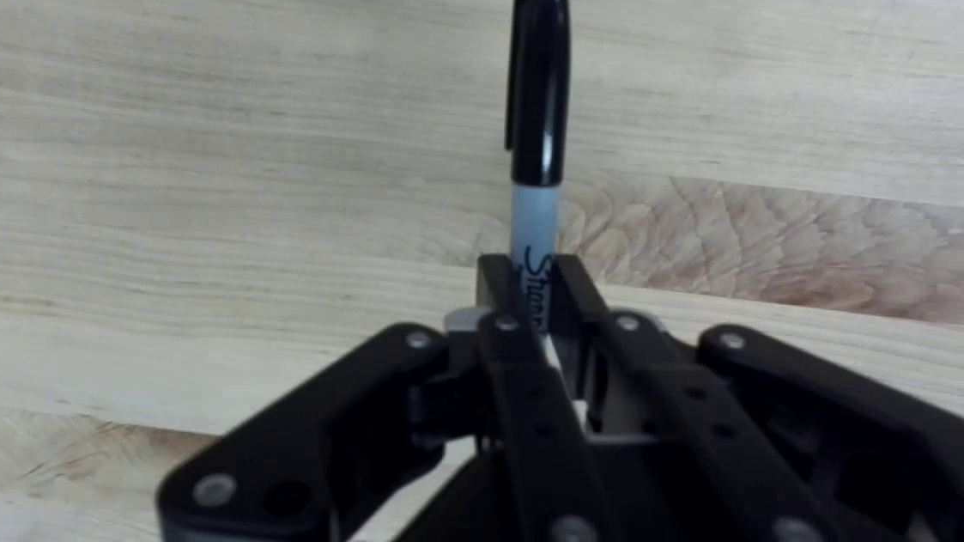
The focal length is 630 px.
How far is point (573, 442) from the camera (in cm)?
8.7
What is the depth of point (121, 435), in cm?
26.3
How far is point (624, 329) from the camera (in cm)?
12.6
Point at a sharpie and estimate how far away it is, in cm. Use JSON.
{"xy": [538, 79], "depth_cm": 14.9}
